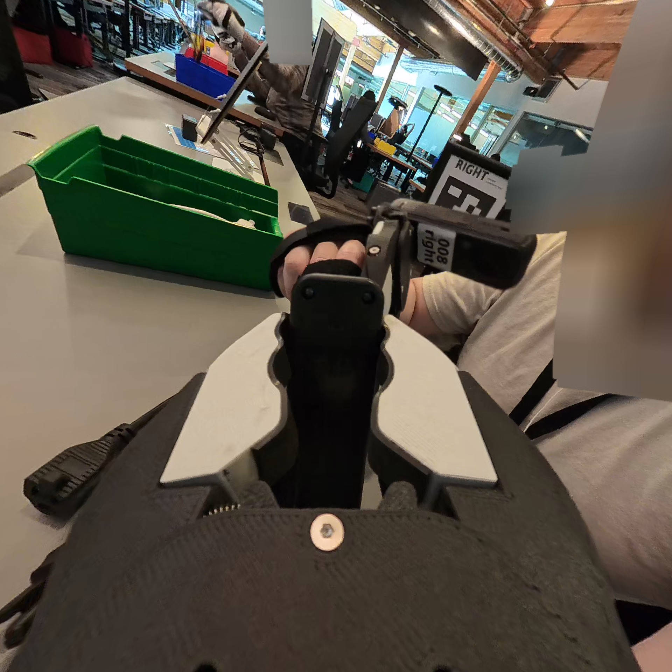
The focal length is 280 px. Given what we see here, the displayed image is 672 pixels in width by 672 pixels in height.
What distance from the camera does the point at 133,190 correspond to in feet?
1.57

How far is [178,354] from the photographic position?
31.0 centimetres

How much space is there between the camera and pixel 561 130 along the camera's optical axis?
4.89 meters

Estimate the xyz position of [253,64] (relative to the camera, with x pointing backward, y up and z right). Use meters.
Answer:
(-0.632, 0.609, -0.185)

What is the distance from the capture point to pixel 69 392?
0.24 meters

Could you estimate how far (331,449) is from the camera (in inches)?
4.94

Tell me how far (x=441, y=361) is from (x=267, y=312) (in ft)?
1.19

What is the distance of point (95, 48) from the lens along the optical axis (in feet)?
13.50

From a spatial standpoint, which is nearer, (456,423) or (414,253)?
(456,423)

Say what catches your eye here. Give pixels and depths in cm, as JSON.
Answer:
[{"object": "grey table", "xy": [109, 345], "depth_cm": 28.5}, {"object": "black power strip", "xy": [331, 382], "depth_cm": 12.0}, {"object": "green bin", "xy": [145, 225], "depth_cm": 34.3}]

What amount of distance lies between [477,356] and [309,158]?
199.1 centimetres

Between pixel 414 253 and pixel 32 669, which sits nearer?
pixel 32 669

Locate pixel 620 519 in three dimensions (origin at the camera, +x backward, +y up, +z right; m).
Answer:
(-0.273, -0.178, 0.276)

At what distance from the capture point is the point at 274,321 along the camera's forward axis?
0.12m

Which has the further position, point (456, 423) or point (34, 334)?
point (34, 334)

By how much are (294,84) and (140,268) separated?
1763mm

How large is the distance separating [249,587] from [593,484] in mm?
387

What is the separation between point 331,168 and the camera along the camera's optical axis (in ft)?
7.12
